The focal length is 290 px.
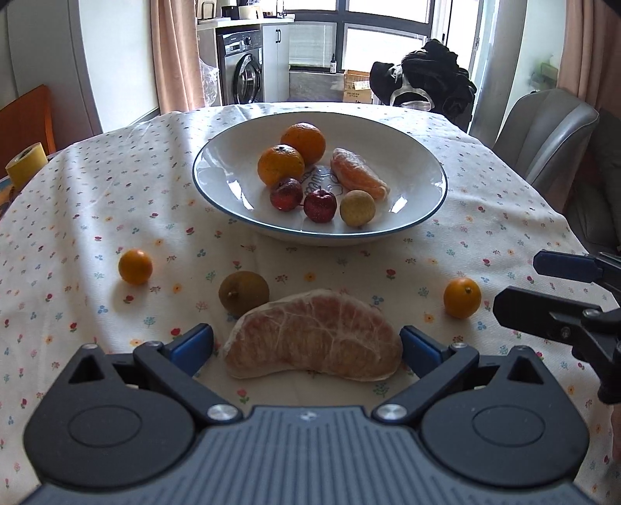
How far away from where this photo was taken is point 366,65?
224.5 centimetres

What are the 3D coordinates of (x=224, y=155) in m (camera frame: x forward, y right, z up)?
(0.245, -0.075, 0.094)

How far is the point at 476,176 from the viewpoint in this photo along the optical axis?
0.291 meters

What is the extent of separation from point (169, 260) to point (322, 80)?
8.993ft

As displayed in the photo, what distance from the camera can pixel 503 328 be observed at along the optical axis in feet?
0.520

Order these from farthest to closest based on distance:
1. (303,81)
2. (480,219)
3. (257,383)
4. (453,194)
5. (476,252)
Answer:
(303,81) → (453,194) → (480,219) → (476,252) → (257,383)

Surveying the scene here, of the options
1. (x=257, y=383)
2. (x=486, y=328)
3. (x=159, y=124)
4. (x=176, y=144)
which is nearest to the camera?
(x=257, y=383)

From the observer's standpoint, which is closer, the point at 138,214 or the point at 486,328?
the point at 486,328

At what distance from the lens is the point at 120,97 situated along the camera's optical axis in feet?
2.392

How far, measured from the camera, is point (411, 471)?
0.039m

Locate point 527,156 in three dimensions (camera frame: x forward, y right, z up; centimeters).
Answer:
(81.2, 84.1, 39.2)

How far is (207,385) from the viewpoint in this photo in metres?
0.132

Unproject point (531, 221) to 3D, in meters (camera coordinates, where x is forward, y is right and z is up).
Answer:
(0.235, 0.237, 0.040)

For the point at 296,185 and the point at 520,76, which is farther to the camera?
the point at 520,76

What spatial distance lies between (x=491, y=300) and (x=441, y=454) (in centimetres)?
17.0

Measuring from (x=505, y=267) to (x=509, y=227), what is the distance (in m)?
0.062

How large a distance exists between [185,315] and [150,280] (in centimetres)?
4.2

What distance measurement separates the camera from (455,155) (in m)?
0.322

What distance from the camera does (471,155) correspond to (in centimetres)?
32.9

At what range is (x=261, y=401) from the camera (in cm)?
12.9

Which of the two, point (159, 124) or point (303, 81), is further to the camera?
point (303, 81)

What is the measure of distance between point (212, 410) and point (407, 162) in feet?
0.847

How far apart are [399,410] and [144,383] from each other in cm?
7.8
